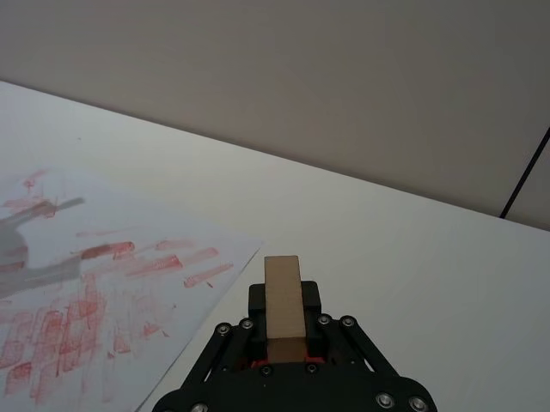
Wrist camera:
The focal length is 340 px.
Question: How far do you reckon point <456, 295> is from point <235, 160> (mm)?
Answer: ~277mm

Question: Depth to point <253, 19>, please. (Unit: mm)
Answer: ~372mm

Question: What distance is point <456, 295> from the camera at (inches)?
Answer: ~10.7in

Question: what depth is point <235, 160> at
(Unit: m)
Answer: ~0.416m

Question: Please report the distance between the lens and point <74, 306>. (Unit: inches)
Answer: ~9.5in

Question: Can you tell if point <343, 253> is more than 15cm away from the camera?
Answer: yes

